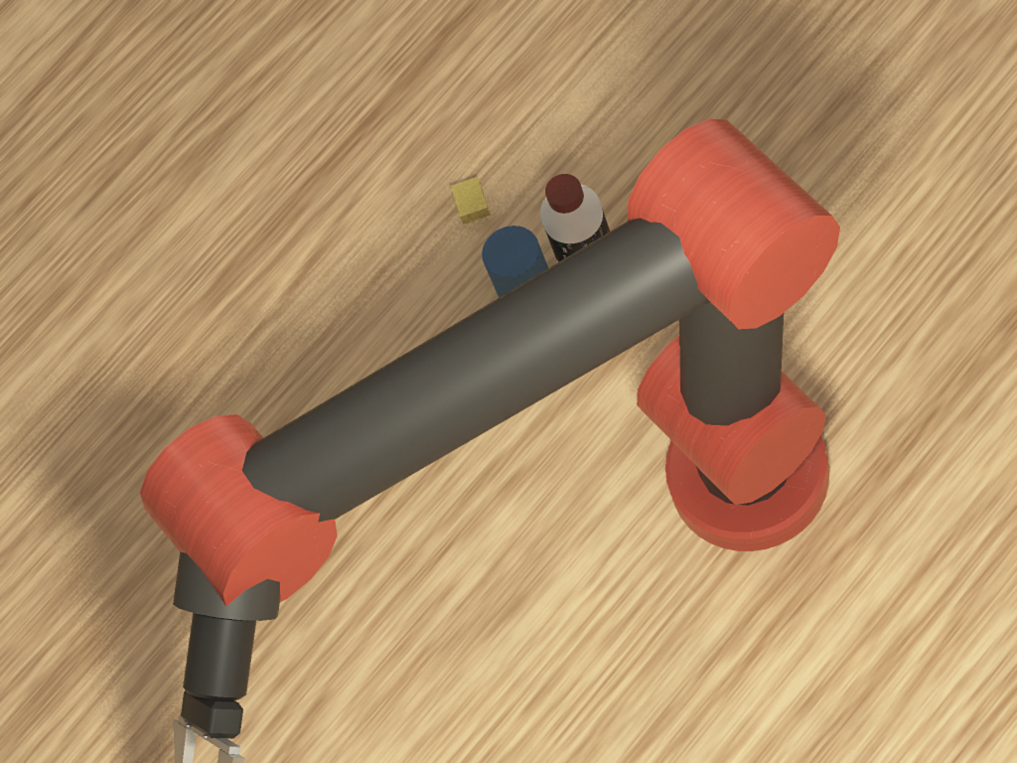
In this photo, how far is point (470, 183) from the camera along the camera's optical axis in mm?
2129

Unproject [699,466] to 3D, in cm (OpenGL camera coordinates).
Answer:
(14.4, -6.4, -183.3)

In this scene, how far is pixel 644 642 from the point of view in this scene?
6.326 feet

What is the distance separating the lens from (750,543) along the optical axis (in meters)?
1.925

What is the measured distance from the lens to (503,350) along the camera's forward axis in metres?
1.653

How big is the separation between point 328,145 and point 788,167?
41.6cm

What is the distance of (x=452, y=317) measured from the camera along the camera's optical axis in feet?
6.858

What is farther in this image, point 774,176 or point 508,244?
point 508,244

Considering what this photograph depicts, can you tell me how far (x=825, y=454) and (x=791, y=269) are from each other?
0.341 m

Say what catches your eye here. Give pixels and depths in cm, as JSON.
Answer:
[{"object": "block", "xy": [470, 200], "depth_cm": 212.2}]

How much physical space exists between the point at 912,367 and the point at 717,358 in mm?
317

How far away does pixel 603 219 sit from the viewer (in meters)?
2.029

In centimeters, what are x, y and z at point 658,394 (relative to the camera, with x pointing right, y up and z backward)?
(11.3, -1.0, -183.7)

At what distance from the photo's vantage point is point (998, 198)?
2.036 meters

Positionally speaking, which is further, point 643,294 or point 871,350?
point 871,350

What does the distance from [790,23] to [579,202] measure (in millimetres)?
300

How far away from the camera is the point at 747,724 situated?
6.176ft

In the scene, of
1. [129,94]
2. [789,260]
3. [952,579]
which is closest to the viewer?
[789,260]
